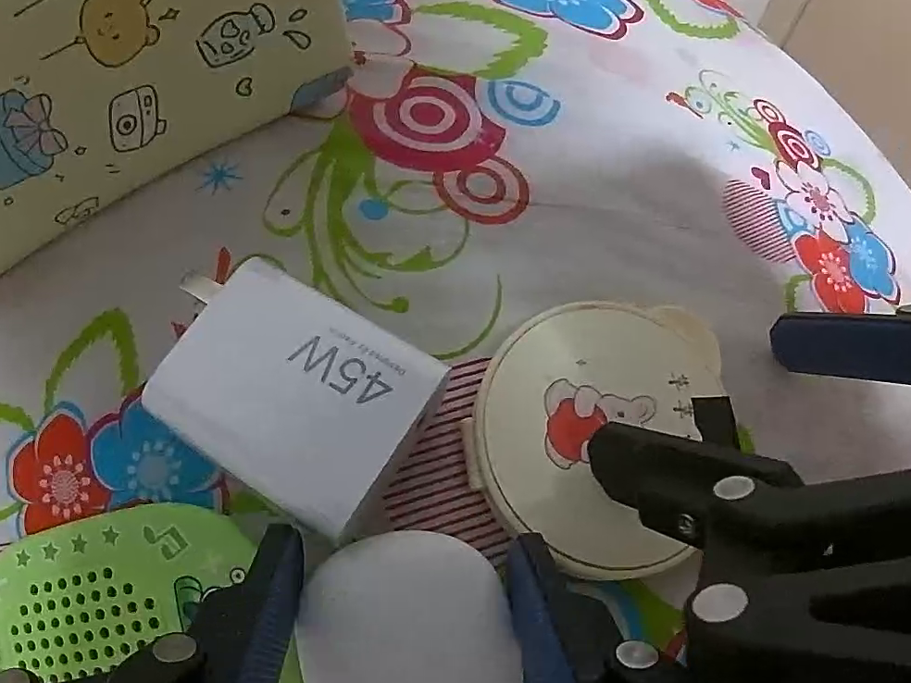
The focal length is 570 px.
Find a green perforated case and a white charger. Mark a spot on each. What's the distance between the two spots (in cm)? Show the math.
Green perforated case: pixel (72, 600), depth ≈ 11.7 cm
White charger: pixel (304, 399), depth ≈ 11.8 cm
Gap across the image ≈ 7.8 cm
Depth gap = 11.8 - 11.7 = 0.1 cm
Straight-line distance = √(gap across the image² + depth gap²) = √(7.8² + 0.1²) = 7.8 cm
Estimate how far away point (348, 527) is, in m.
0.116
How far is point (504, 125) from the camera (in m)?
0.182
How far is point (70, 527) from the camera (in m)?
0.124
